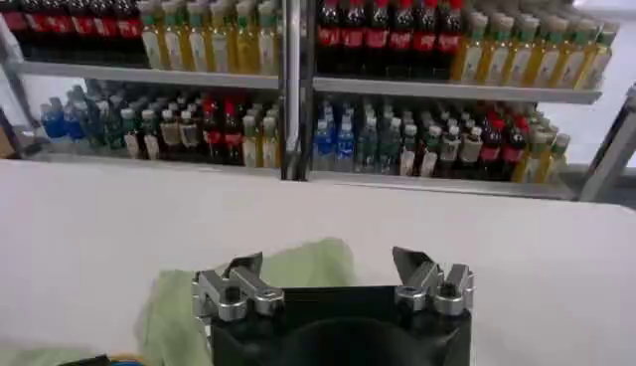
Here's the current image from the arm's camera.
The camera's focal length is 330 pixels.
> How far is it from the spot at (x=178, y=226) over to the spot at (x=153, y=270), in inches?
2 in.
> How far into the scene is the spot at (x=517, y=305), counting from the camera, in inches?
11 in.
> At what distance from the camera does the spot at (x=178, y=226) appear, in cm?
34 cm.
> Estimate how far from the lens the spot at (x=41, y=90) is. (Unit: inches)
69 in.
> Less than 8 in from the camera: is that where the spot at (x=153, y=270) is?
No.
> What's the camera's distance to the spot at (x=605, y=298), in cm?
28 cm.
